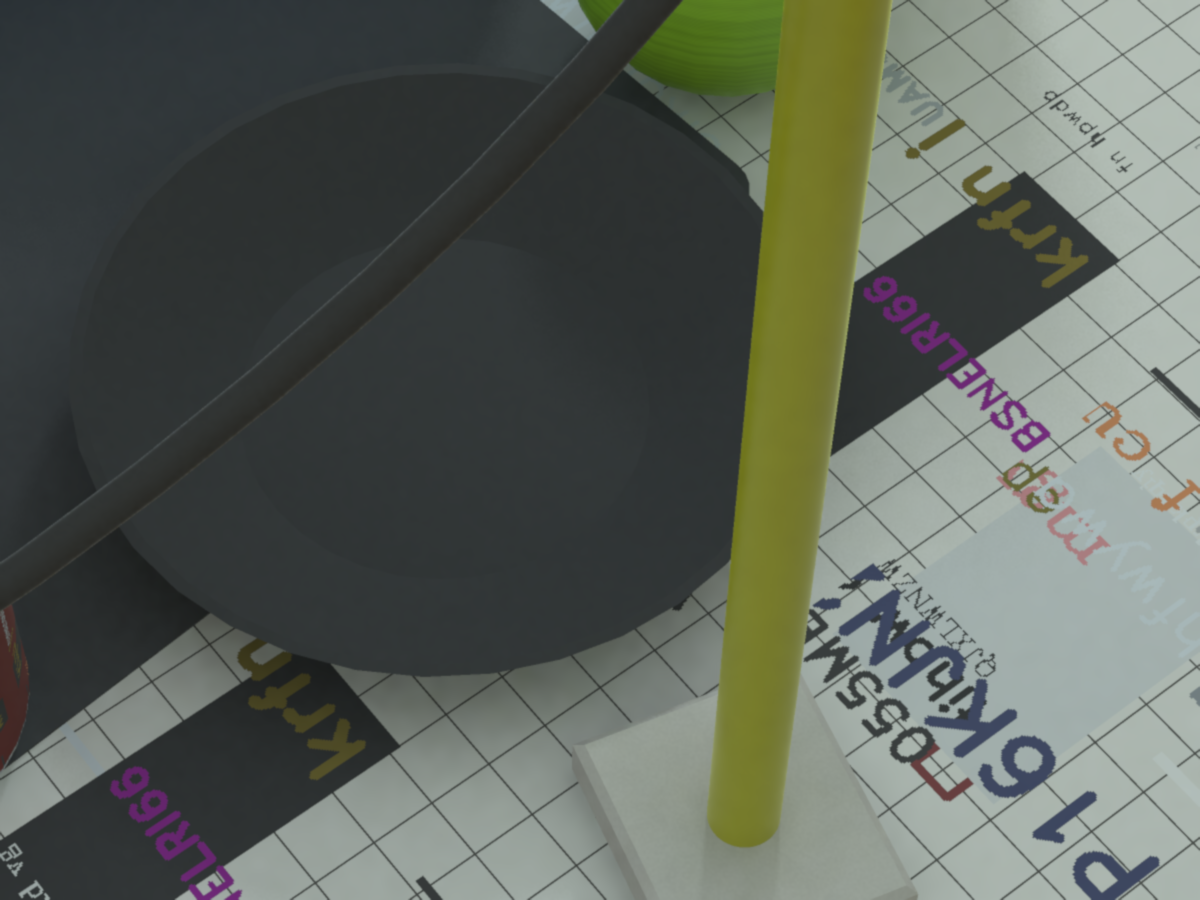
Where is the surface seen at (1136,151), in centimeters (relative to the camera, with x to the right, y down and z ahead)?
(13.2, -7.3, 81.3)

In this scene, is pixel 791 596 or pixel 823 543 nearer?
pixel 791 596

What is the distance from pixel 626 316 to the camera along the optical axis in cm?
77.7

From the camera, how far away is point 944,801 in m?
0.71

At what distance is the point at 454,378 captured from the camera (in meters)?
0.77

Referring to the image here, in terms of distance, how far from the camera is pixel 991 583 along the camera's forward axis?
74.5 cm

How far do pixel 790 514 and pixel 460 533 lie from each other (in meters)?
0.18

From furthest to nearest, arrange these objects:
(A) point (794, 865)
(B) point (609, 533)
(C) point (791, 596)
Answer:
(B) point (609, 533)
(A) point (794, 865)
(C) point (791, 596)

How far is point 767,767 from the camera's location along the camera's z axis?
663 millimetres

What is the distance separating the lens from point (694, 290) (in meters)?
0.77

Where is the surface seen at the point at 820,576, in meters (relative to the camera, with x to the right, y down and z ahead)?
(0.050, 0.028, 0.746)

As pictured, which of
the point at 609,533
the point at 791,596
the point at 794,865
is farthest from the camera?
the point at 609,533

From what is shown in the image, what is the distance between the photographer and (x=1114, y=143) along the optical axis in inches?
32.07

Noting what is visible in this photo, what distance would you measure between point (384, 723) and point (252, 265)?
12.2cm

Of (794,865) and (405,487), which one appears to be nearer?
(794,865)

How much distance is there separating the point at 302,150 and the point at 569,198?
64 mm

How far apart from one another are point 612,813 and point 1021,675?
0.10 meters

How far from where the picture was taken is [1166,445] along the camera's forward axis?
2.514ft

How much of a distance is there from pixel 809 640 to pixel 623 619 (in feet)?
0.16

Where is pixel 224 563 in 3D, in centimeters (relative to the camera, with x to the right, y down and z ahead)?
(-8.2, 2.5, 72.5)

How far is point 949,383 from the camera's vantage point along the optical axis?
2.542 ft

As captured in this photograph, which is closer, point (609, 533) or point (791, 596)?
point (791, 596)

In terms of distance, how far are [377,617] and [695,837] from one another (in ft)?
0.28
